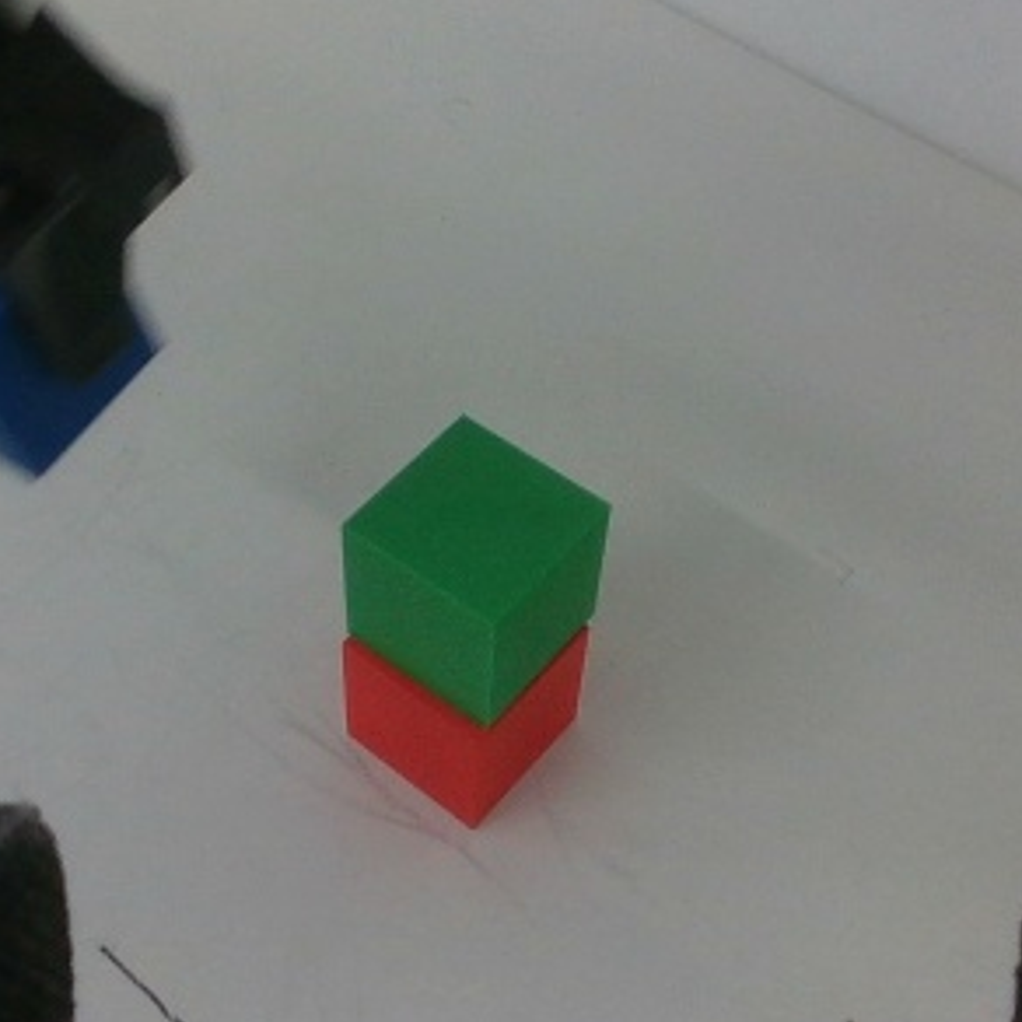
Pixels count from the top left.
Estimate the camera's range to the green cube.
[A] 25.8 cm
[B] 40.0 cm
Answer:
[B]
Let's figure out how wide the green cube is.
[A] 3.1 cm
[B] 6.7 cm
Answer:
[B]
